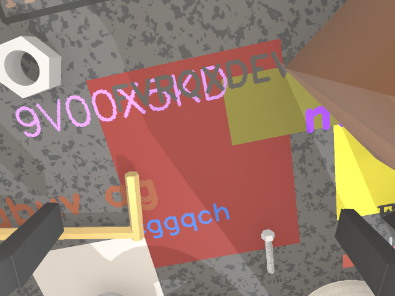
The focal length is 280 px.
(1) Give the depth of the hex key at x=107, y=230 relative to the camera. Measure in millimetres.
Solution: 111 millimetres
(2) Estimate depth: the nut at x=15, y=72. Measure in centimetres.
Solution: 8.9 centimetres
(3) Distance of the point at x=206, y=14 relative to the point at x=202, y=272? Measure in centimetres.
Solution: 10.4 centimetres
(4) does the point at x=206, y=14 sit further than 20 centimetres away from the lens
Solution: nope
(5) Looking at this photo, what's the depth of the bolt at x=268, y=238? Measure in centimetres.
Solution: 11.2 centimetres
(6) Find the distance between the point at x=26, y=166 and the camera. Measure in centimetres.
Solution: 10.5 centimetres
